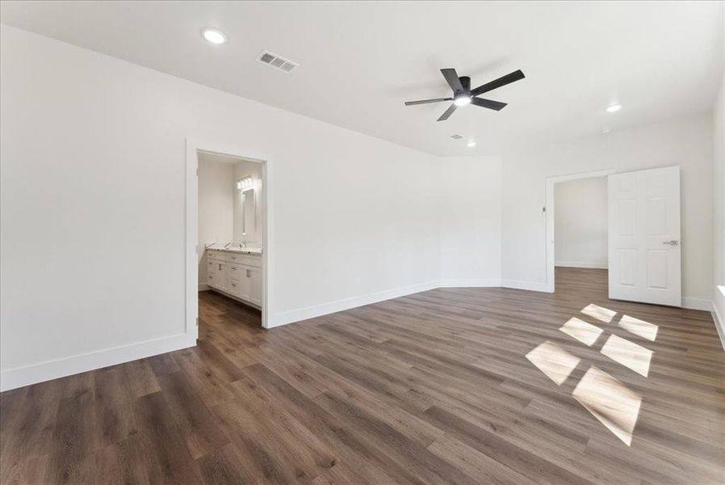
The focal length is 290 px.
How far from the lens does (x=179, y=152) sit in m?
3.07

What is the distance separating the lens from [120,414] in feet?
6.35

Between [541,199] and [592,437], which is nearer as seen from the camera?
[592,437]

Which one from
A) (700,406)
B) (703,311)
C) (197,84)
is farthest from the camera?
(703,311)

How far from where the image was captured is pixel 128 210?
2781mm

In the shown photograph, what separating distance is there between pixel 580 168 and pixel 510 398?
504cm

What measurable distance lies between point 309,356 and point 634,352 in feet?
10.3

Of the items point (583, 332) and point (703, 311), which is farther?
point (703, 311)

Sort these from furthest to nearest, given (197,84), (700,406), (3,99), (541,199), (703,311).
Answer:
(541,199), (703,311), (197,84), (3,99), (700,406)

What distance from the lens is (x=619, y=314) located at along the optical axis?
4164mm

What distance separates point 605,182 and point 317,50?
10.2 meters

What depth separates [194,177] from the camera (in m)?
3.15

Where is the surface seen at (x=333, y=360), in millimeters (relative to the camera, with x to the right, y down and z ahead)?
(-274, 1102, 2725)

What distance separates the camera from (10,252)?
2.28 m

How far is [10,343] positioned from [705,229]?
8042 mm

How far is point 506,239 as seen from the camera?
6.28 metres

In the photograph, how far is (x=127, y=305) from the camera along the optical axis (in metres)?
2.77

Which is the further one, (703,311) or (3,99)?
(703,311)

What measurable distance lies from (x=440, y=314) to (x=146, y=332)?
11.6 ft

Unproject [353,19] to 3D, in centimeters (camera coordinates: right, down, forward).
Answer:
(-7, -173, 228)

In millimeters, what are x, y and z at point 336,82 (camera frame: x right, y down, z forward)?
(-288, -1748, 3207)

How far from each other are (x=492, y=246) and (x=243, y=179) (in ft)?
18.2

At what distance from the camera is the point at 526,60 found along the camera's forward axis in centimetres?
282
